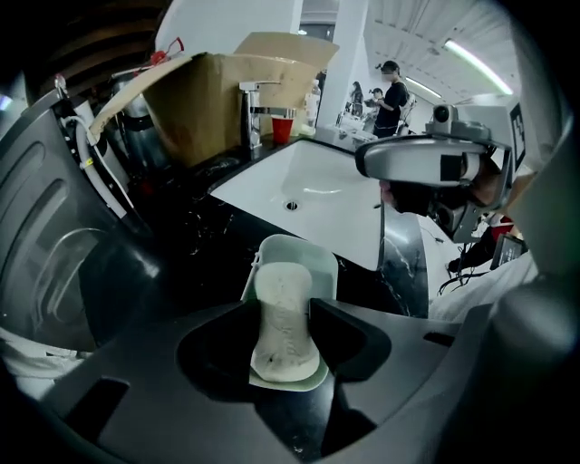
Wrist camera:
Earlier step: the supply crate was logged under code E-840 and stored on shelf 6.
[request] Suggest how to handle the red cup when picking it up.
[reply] Grip it gently so it isn't crushed
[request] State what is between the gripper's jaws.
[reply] A pale bar of soap
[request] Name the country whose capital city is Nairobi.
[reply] Nairobi is the capital of Kenya.
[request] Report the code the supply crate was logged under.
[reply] E-840
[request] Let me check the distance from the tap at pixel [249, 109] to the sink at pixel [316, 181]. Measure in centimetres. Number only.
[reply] 24.8
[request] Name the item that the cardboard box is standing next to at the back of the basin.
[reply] The cardboard box is next to the tap.
